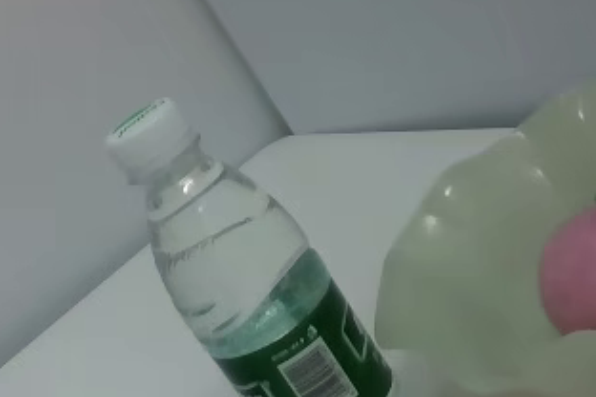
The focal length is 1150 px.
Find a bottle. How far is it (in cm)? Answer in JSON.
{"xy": [253, 291], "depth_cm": 44.2}
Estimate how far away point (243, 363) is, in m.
0.453
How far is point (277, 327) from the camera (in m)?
0.445
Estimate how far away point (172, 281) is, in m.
0.451
